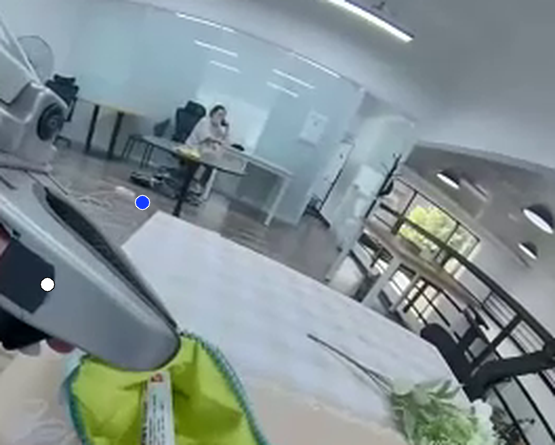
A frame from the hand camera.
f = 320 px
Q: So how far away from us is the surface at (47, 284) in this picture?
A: 0.09 metres.
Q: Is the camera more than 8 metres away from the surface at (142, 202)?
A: No.
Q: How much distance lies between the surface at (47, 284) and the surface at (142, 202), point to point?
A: 3.46 metres.
